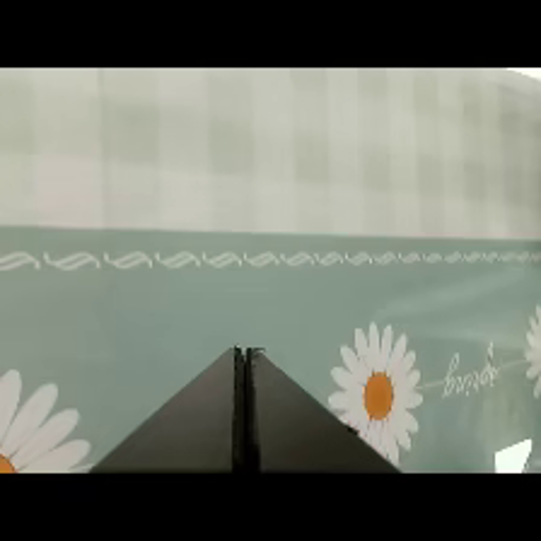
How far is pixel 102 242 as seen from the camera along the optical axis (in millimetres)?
339

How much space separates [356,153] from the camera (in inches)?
18.86

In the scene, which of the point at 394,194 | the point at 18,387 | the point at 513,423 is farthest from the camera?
the point at 513,423

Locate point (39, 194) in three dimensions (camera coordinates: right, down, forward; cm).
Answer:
(-11.6, -4.7, 31.7)

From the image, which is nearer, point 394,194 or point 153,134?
point 153,134

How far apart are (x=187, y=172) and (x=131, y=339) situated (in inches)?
4.45

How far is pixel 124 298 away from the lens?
1.135 feet

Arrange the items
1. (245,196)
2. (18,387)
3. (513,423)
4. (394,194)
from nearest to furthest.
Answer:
1. (18,387)
2. (245,196)
3. (394,194)
4. (513,423)

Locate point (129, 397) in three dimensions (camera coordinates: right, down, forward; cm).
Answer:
(-7.3, 7.0, 34.6)

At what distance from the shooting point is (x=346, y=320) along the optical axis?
463mm

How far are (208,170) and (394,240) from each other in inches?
7.74

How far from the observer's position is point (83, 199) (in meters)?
0.332

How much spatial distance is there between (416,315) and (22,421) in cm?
34.3

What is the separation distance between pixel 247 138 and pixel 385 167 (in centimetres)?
15.0

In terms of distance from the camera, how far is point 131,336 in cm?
34.8

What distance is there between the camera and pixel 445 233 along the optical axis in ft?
1.809

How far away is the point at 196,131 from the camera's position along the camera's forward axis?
38.2 centimetres

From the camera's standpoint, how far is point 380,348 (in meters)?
0.485

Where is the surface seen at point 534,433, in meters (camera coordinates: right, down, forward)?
(0.309, 0.168, 0.634)

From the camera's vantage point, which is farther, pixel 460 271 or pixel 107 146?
pixel 460 271

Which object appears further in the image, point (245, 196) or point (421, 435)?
point (421, 435)

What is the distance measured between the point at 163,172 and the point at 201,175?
0.029 m

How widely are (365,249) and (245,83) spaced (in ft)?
0.549
